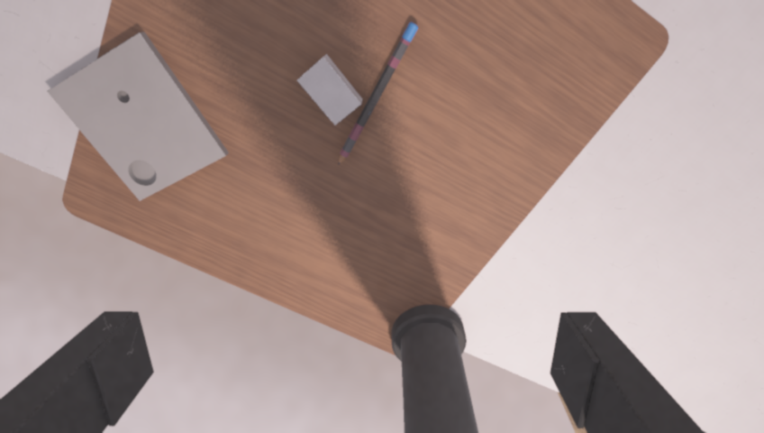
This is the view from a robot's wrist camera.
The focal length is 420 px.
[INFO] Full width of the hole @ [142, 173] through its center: 27 mm
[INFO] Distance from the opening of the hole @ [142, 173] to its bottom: 7 mm
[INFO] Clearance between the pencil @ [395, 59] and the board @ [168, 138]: 108 mm
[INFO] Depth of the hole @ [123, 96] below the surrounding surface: 7 mm
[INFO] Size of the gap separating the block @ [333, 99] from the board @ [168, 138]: 101 mm
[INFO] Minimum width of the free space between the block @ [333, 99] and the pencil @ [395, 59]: 5 mm
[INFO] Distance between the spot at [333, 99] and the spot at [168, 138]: 165 mm
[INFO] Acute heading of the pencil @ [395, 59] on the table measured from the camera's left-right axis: 61°
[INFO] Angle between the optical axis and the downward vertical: 27°
